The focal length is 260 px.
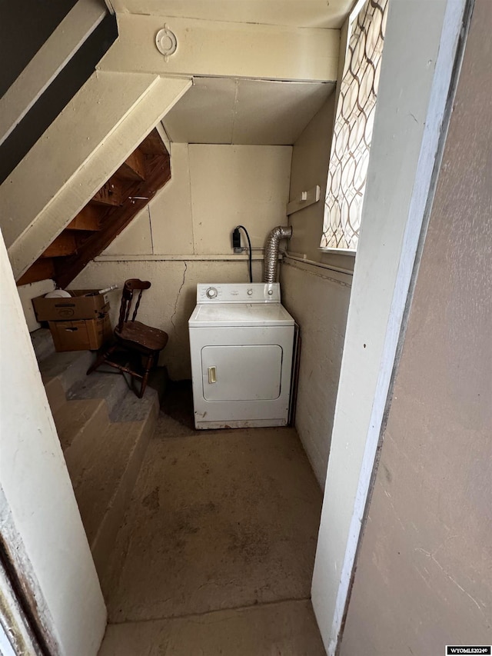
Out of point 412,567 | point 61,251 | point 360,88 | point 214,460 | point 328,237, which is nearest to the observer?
point 412,567

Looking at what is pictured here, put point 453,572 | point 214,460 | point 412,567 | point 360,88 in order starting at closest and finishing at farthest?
point 453,572 → point 412,567 → point 360,88 → point 214,460

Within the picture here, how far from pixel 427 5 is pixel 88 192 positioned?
148cm

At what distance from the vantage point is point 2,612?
55cm

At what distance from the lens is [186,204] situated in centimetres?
227

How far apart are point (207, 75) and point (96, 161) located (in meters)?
0.68

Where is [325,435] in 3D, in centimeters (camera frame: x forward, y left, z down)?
(140, -43, 58)

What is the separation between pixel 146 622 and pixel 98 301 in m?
1.88

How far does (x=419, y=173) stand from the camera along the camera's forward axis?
1.42 feet

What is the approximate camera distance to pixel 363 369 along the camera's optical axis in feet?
1.99

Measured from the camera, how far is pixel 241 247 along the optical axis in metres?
2.39

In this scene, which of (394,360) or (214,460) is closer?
(394,360)

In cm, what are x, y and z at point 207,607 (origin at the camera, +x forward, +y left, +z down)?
(101, 15, 109)

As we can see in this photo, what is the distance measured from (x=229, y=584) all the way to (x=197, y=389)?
105 cm

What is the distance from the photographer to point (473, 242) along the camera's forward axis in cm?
37

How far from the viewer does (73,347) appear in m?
2.09

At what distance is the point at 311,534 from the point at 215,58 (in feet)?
7.49

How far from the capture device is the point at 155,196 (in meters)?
2.22

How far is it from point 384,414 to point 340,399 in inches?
6.6

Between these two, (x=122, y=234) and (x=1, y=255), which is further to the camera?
(x=122, y=234)

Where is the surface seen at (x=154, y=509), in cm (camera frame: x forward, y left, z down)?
(140, 49, 97)

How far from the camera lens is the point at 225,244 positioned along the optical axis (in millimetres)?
2389
